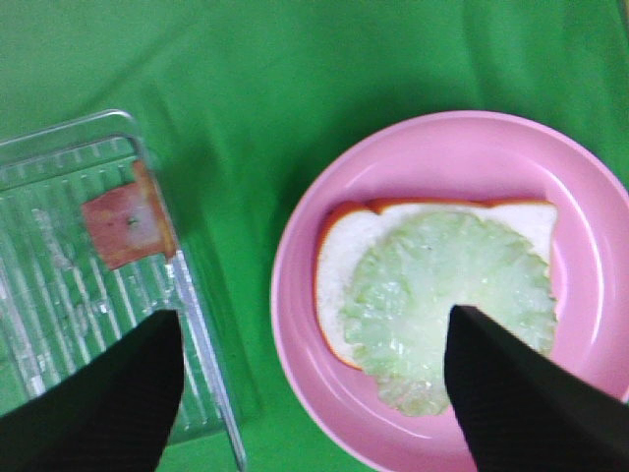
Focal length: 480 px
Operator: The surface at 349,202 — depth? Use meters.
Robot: 0.273
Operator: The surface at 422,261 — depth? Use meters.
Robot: 0.260
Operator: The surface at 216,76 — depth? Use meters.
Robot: 0.272
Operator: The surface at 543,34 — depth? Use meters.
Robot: 0.278
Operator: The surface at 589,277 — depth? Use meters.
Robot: 0.284
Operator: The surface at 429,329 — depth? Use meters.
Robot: 0.268
